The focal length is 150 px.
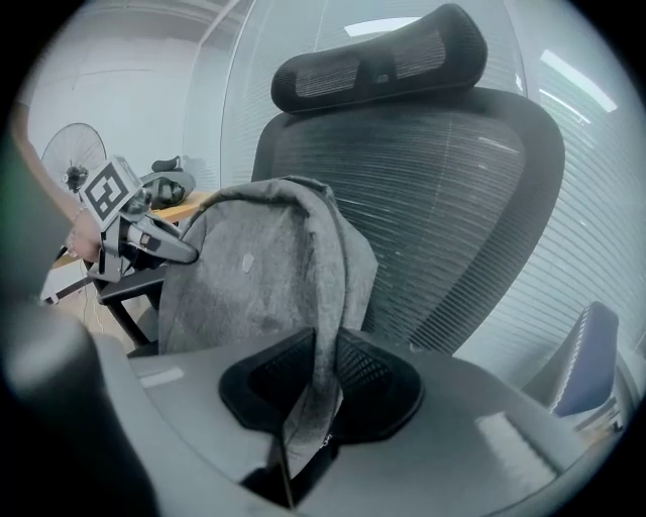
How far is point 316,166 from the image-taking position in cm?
25.5

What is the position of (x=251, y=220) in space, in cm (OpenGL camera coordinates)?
(-8.2, 4.0, -16.4)

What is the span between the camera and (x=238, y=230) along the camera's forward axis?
0.170 metres

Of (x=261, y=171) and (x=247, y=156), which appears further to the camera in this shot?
(x=247, y=156)

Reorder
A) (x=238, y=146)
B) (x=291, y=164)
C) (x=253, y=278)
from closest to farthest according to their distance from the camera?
1. (x=253, y=278)
2. (x=291, y=164)
3. (x=238, y=146)

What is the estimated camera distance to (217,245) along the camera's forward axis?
0.179 metres

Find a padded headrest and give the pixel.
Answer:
(380,67)

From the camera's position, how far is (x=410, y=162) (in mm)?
162

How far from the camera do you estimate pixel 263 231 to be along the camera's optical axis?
156 mm

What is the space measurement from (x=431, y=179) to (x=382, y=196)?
0.224 ft

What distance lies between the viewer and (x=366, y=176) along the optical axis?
0.204 m

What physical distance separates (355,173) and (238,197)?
6.75 inches

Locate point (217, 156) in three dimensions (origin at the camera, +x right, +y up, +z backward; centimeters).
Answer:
(-55.9, 52.8, -62.5)

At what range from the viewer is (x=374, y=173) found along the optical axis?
196 millimetres

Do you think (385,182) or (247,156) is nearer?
(385,182)

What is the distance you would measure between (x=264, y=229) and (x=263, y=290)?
64mm

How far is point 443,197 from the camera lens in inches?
5.82
